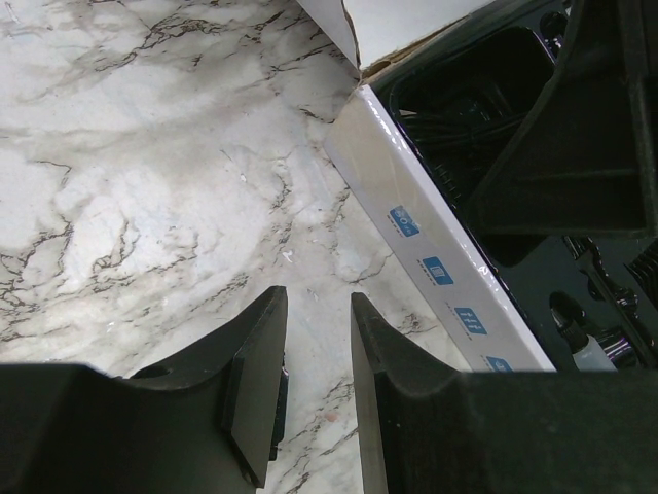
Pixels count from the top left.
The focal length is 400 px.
What's the z-distance of the marble table at (154, 154) from the camera?
Answer: roughly 0.197 metres
If I'm looking through this camera, how far away is pixel (15, 314)?
Answer: roughly 0.171 metres
Report the depth value at pixel (228, 281).
Answer: roughly 0.198 metres
Which of these two is further from the camera: pixel (247, 364), pixel (152, 65)?
Answer: pixel (152, 65)
i need the depth for pixel (463, 343)
Answer: roughly 0.219 metres
So how far away from us is pixel (255, 96) in this picture?
Answer: roughly 0.216 metres
Compute the depth of pixel (116, 72) in camera coordinates.
Answer: roughly 0.198 metres
What is the distance between the marble table at (154, 154) and pixel (116, 72), measured point to point?
Answer: roughly 0.046 metres
